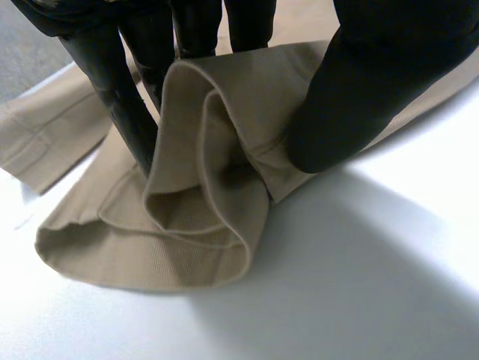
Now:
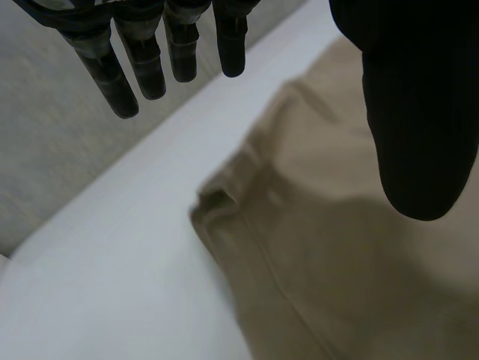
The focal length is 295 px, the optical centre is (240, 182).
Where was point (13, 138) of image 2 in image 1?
out of view
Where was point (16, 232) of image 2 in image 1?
out of view
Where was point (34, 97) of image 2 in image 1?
out of view
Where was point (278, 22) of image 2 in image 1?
out of view
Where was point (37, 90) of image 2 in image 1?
out of view
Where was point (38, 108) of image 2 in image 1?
out of view
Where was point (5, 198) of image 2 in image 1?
out of view
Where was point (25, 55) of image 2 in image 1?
out of view
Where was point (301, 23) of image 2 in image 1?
out of view
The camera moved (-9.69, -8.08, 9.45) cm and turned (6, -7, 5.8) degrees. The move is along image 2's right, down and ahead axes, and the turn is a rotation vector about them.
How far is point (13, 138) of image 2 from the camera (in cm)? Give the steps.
In image 1: out of view, so can't triangulate
Depth by eye ≈ 53.4 cm
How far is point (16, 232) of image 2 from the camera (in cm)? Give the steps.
In image 1: out of view, so can't triangulate
Depth by eye ≈ 58.6 cm
